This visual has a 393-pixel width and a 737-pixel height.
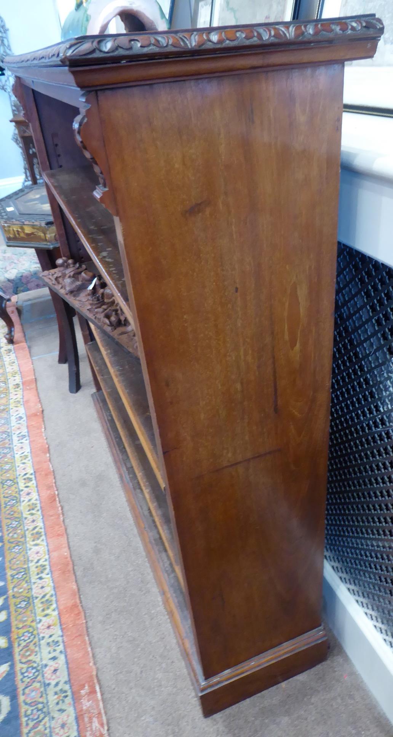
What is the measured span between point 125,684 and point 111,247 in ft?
3.19

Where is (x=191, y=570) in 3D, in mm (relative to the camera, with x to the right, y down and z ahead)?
(-9, 350, 862)

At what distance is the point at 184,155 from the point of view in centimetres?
56

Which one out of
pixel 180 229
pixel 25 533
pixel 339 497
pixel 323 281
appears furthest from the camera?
pixel 25 533

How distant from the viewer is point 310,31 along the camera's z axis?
533mm

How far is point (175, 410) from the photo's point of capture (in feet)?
2.32

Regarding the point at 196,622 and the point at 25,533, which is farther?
the point at 25,533

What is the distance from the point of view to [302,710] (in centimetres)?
105

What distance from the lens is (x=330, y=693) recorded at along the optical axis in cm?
107

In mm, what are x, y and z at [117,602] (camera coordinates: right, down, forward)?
(-205, 612, 1301)

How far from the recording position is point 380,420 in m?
0.89

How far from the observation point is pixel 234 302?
2.22 ft

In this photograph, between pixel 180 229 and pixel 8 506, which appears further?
pixel 8 506

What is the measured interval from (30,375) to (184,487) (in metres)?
1.70

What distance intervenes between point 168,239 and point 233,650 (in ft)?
2.73

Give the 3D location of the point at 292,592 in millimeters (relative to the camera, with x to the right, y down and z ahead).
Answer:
(194, 451, 1005)

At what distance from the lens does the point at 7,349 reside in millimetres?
2527

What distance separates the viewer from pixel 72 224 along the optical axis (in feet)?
3.91

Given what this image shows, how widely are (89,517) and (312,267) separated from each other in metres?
1.17

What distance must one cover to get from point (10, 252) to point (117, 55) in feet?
10.8

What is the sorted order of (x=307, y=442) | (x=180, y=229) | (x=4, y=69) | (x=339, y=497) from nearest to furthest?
(x=180, y=229)
(x=307, y=442)
(x=339, y=497)
(x=4, y=69)

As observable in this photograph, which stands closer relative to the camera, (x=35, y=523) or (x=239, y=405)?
(x=239, y=405)

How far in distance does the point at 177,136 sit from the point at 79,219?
714 mm
